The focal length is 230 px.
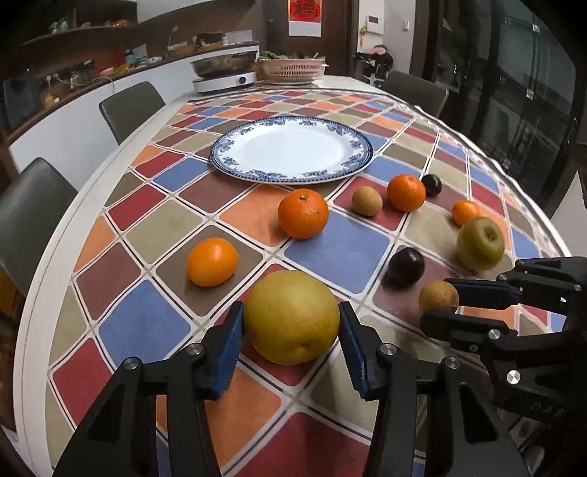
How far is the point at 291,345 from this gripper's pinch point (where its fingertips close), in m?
0.038

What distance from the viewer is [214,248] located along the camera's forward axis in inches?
5.78

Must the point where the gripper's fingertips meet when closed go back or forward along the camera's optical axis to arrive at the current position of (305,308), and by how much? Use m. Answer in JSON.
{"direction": "back", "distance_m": 0.035}

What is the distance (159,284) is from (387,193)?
221 millimetres

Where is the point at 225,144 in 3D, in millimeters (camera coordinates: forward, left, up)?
(285, 93, 148)

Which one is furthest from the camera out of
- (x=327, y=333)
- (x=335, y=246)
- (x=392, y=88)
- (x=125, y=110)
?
(x=392, y=88)

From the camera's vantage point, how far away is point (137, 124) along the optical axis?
0.611m

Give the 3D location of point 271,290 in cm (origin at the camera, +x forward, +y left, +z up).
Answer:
(10.2, 0.9, -1.8)

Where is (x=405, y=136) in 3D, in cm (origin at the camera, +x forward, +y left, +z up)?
(35.1, -21.8, 21.6)

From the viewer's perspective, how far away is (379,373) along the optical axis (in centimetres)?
6.6

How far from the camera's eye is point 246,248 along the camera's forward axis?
17.8cm

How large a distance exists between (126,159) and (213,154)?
0.743ft

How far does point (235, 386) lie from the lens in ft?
0.367

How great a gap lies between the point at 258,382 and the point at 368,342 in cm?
7.2

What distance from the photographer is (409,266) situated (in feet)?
0.462

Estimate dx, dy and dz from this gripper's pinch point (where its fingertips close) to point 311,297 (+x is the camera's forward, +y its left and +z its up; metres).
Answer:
(-0.031, -0.009, 0.013)

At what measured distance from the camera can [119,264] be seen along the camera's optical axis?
0.167 meters

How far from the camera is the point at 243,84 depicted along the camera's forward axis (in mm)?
620

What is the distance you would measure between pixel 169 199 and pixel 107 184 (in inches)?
6.84

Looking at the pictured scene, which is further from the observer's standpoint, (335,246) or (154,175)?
(154,175)

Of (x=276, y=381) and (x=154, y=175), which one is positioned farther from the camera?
(x=154, y=175)

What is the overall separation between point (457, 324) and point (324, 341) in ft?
0.237

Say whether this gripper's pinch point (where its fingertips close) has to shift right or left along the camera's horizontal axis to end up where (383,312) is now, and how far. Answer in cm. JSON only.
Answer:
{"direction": "right", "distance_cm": 6.3}

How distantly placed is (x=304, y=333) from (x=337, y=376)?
5.0cm

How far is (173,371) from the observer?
6.1 cm

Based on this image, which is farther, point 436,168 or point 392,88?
point 392,88

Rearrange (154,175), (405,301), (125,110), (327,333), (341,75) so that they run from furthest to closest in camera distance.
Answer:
(341,75), (125,110), (154,175), (405,301), (327,333)
